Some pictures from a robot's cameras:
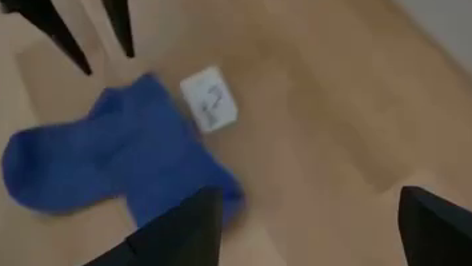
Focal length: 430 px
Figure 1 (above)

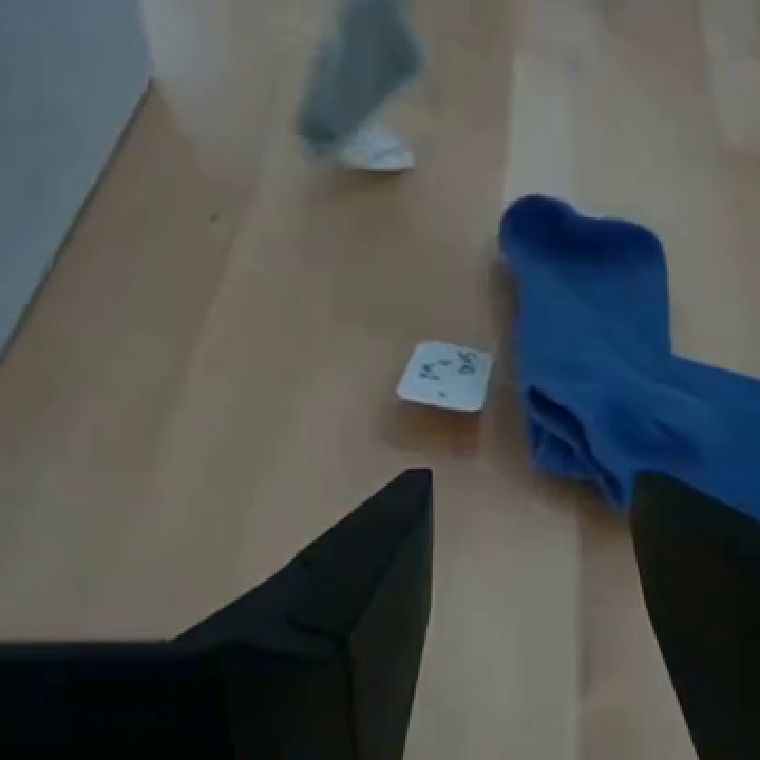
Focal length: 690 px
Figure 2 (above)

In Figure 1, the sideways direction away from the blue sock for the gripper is right.
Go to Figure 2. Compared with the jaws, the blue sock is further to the right in the image.
